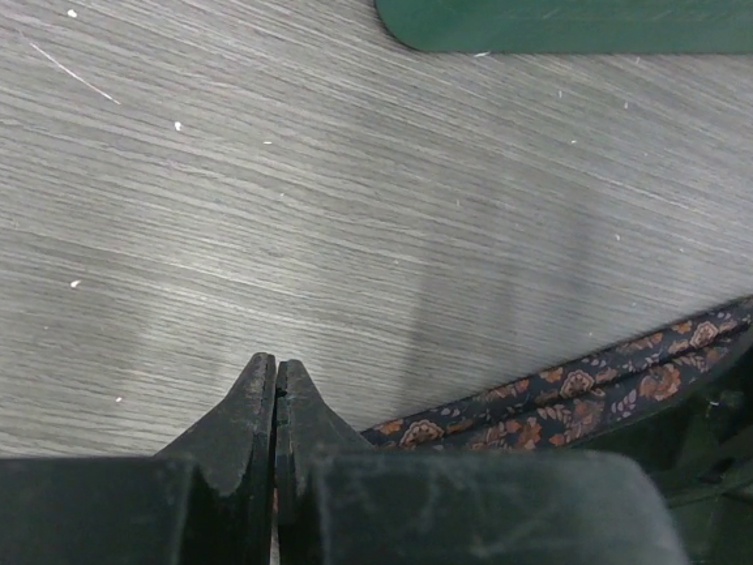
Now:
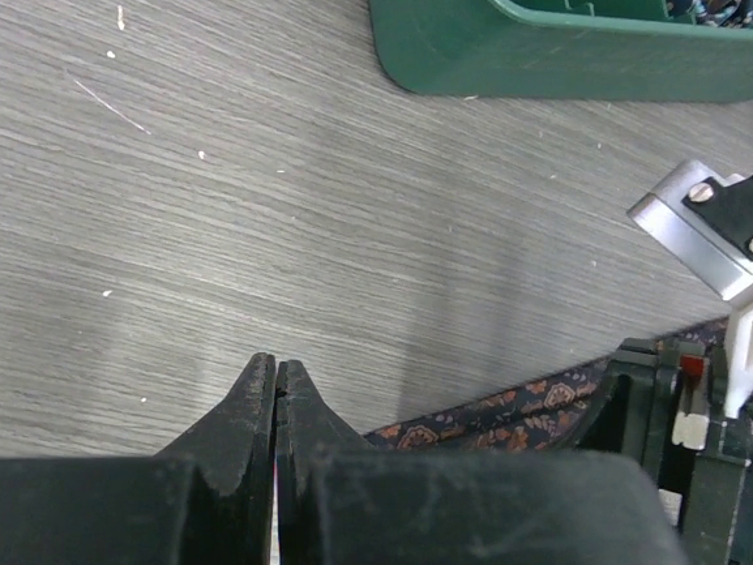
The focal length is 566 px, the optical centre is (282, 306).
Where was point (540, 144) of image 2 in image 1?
[559, 105]
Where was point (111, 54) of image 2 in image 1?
[72, 13]
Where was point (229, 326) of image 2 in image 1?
[211, 317]
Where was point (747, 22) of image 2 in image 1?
out of view
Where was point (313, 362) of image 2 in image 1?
[306, 353]
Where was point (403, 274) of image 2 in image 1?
[406, 254]
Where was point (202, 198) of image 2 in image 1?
[180, 175]
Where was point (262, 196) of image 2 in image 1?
[247, 171]
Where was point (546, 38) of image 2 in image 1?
out of view
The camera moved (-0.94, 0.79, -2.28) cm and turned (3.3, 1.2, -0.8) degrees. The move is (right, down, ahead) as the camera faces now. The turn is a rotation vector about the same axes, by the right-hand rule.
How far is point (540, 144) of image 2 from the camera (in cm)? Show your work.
In image 1: (559, 105)
Lens distortion: small
Without the rotation = (559, 105) rotated by (-3.3, -1.2, 0.8) degrees = (542, 146)
Disparity in x = 542 − 540 = 2 px, too small to triangulate
Depth ≈ 30.8 cm
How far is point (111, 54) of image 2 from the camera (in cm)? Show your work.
In image 1: (72, 13)
Lens distortion: small
Without the rotation = (72, 13) rotated by (-3.3, -1.2, 0.8) degrees = (68, 48)
Disparity in x = 68 − 111 = -43 px
Pixels from centre = 68 − 282 = -214 px
Depth = (focal length × move right − pixels from centre × move ahead) ÷ disparity = (566 × (-0.94) − (-214) × (-2.28)) ÷ (-43) = (-532.04 − 487.92) ÷ (-43) = -1019.96 ÷ (-43) = 23.7 cm
